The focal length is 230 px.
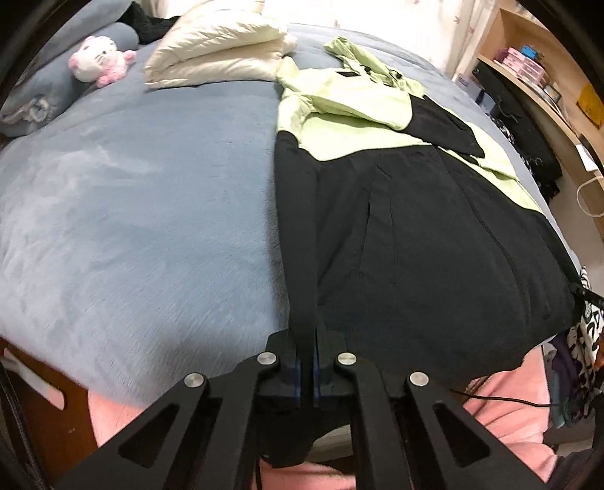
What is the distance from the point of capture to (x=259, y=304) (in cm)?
15.3

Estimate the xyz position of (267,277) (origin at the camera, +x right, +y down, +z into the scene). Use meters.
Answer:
(-0.024, 0.016, 0.164)

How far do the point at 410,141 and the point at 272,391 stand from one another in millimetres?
365

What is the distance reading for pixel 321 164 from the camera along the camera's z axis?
0.227 metres

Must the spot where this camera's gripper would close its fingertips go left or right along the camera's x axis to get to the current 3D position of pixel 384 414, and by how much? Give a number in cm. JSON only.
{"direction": "right", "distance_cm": 2.3}

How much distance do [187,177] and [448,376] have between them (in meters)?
0.304

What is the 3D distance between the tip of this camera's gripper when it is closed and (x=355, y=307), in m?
0.049

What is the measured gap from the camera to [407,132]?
30.9 cm

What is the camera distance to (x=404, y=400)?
0.061 metres

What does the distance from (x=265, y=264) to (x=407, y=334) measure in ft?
0.391

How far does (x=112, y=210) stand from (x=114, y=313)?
0.113 meters

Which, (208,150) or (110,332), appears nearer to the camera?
(110,332)

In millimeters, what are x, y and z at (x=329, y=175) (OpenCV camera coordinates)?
(28, -78, 218)

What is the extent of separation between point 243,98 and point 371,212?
306 millimetres

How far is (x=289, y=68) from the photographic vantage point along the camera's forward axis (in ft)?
1.143

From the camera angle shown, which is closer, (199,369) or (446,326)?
(199,369)

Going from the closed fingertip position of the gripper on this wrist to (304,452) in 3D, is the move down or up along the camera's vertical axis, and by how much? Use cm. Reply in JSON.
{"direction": "down", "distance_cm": 9.1}

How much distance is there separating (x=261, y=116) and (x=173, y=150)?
141mm

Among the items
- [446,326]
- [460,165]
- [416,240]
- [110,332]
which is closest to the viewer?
[110,332]

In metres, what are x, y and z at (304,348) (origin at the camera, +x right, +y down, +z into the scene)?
(0.001, 0.038, 0.089)

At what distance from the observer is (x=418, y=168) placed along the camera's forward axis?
0.848ft

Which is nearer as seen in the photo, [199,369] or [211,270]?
[199,369]

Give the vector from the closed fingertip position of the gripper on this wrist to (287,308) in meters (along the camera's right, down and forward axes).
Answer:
(-0.009, 0.001, 0.020)

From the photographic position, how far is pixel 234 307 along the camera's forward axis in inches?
5.87

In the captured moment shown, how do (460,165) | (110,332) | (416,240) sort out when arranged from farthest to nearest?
(460,165) > (416,240) > (110,332)

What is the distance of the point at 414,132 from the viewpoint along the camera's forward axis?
0.311m

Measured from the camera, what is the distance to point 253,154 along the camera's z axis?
0.790ft
